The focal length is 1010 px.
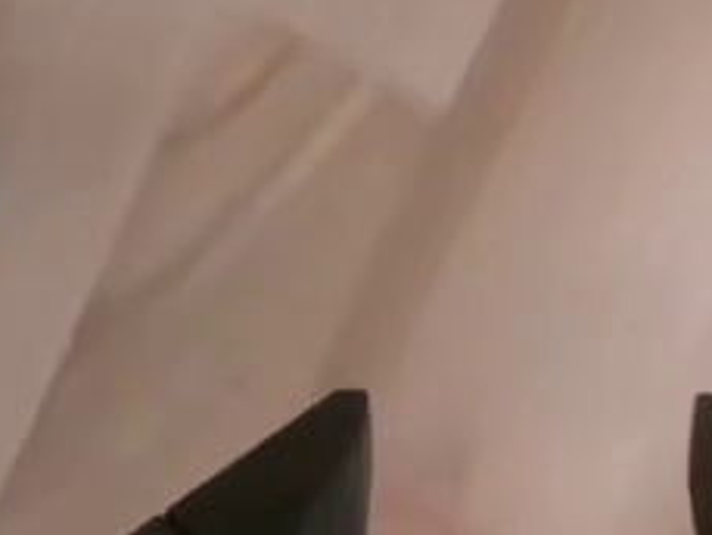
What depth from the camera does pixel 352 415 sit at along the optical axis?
99 mm

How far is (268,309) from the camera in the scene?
0.186 meters

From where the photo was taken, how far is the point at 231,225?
0.178 meters

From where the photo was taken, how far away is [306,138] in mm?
178

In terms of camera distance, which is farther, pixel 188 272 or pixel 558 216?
pixel 558 216

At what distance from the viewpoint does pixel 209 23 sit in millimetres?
165

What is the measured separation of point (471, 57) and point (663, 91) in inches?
1.95

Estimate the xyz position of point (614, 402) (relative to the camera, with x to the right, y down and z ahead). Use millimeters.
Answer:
(61, 32, 233)

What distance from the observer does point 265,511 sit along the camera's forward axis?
0.076 meters

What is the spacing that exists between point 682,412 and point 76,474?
0.145m

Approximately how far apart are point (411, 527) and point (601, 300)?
0.212ft

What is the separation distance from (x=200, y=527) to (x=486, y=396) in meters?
0.147

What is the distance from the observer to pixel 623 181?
21.2 centimetres

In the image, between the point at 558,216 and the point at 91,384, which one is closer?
the point at 91,384

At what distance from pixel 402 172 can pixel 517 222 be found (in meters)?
0.030

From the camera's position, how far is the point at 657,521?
0.834ft

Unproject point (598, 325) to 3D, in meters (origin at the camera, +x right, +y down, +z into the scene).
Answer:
(0.055, 0.013, 0.223)

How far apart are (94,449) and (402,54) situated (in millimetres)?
88

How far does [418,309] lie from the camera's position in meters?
0.200

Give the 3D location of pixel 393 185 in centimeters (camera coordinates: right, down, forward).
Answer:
(0.8, -1.5, 18.9)
